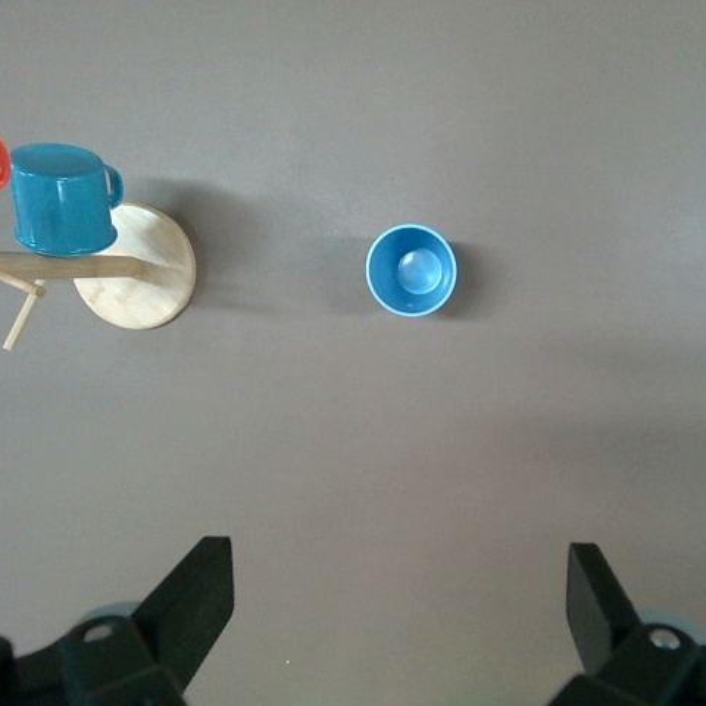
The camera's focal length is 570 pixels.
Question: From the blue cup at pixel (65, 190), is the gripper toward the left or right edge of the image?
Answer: right

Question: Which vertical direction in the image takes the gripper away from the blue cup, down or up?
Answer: down

